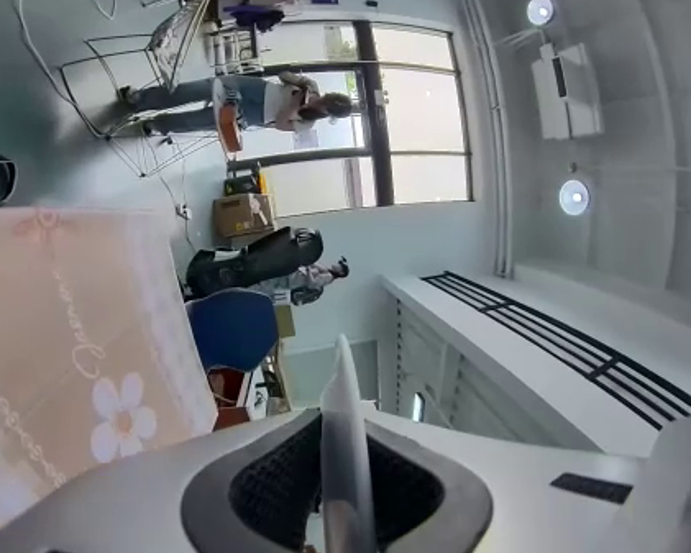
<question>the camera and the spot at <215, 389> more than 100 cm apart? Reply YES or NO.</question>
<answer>YES</answer>
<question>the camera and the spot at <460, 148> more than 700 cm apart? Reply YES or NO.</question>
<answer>NO</answer>
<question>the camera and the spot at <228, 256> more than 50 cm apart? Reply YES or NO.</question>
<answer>YES</answer>
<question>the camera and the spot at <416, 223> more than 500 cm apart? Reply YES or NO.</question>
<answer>NO</answer>
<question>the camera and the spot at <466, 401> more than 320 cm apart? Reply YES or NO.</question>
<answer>NO</answer>
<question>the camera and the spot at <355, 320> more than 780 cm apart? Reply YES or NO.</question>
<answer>NO</answer>
